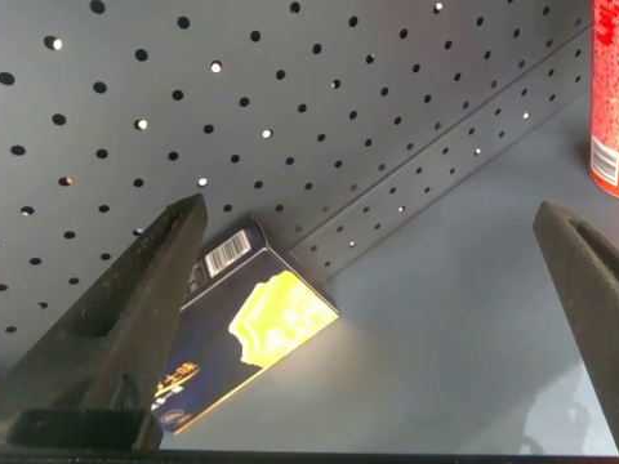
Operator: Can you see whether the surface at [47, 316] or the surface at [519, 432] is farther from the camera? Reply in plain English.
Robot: The surface at [47, 316].
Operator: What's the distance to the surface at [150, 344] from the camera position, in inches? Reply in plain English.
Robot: Roughly 3.7 inches.
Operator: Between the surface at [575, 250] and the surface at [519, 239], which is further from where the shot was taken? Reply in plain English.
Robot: The surface at [519, 239] sits farther back.
